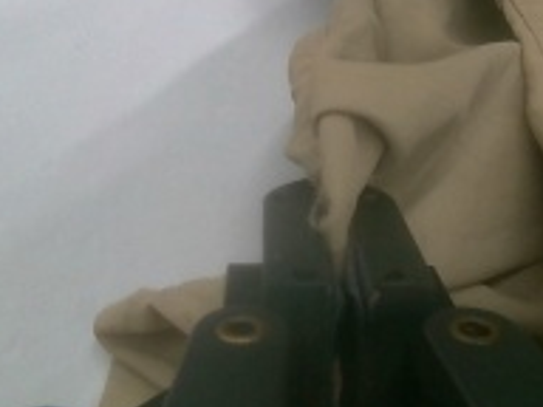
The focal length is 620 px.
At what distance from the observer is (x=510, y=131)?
0.118 meters

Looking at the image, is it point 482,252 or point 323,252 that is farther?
point 482,252

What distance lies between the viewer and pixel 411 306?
0.078 meters

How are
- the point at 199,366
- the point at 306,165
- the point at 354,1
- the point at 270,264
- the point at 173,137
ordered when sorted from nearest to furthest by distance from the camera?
the point at 199,366, the point at 270,264, the point at 306,165, the point at 354,1, the point at 173,137

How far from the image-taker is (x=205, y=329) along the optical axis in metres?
0.072

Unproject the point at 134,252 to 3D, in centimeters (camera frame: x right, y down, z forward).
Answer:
(-3.4, 1.2, 15.2)

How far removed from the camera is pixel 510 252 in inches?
4.92

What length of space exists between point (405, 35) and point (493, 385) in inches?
3.89

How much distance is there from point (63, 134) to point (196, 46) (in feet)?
0.155

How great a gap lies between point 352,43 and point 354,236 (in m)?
0.059

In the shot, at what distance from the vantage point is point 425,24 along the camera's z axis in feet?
0.471

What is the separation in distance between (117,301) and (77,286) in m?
0.017

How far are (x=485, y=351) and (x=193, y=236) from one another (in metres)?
0.100

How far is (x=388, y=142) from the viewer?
0.105 metres

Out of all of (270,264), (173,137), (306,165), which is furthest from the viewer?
(173,137)

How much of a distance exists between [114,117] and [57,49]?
0.091 ft

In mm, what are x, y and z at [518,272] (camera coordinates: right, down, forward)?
(53, 15, 132)

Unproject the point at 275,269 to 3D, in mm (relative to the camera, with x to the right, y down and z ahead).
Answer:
(1, 9, 85)

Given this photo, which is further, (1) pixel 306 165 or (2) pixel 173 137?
(2) pixel 173 137

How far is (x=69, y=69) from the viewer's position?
171 mm

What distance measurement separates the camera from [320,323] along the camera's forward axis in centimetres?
8.1

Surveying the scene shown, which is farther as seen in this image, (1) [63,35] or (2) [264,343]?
(1) [63,35]

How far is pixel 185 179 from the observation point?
0.534ft
